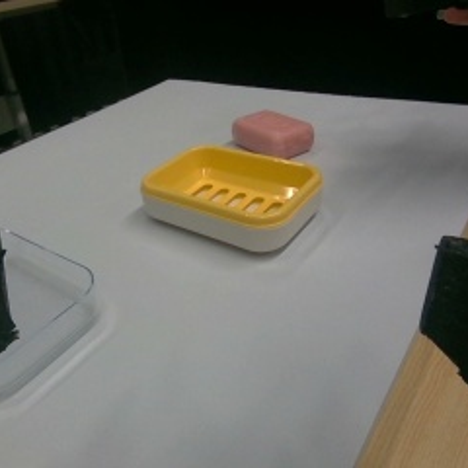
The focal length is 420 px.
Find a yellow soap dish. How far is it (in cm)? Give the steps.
Location: (231, 194)
Edges: (145, 178), (313, 214)
Size in the image = √((313 − 145)² + (214 − 178)²) = 172 px
Physical size ≈ 13.6 cm
Depth = focal length × physical size / size in the image = 420 × 13.6 / 172 = 33.2 cm
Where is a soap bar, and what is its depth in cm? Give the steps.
Location: (272, 133)
Edges: (235, 124), (311, 143)
Size in the image = √((311 − 235)² + (143 − 124)²) = 78 px
Physical size ≈ 8.1 cm
Depth = focal length × physical size / size in the image = 420 × 8.1 / 78 = 43.6 cm
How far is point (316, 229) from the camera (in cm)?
32.2
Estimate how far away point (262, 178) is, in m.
0.36
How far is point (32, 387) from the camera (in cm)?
23.2
